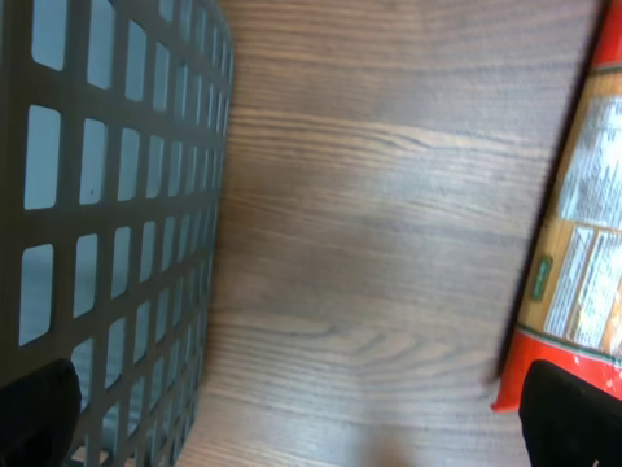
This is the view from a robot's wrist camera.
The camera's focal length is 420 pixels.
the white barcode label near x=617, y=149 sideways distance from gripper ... right 0.206 m
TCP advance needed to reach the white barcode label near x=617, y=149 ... 0.189 m
